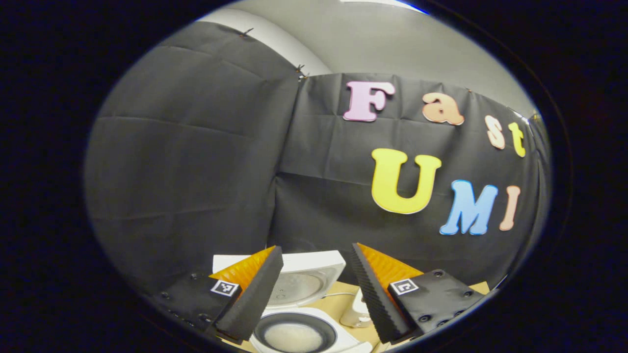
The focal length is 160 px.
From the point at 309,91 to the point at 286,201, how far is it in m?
0.79

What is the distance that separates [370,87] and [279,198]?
2.975 ft

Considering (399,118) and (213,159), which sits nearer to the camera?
(213,159)

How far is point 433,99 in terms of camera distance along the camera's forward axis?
0.57m

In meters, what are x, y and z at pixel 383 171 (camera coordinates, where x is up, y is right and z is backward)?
(0.036, 0.313, -0.667)

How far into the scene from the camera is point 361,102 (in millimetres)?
742

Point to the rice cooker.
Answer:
(294,333)

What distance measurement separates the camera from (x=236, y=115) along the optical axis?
0.61 m

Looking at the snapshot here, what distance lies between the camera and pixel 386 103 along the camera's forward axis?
0.69 metres

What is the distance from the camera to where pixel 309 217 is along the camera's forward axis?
77.4 cm

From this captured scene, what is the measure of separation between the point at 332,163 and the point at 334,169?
3.8 cm

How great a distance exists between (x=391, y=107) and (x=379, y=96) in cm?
10.3

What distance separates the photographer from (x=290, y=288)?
0.25 metres

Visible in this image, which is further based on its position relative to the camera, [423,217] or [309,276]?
[423,217]

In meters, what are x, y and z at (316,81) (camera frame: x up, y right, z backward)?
(0.744, 0.011, -0.864)

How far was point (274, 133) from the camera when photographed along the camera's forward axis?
80.7 cm

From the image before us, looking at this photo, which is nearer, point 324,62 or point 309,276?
point 309,276

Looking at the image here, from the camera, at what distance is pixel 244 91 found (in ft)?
1.99
